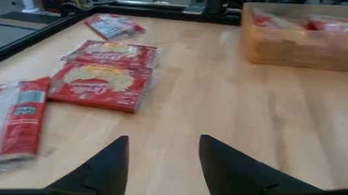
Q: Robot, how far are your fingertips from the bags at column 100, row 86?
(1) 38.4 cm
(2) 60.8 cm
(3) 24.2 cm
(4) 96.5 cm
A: (3)
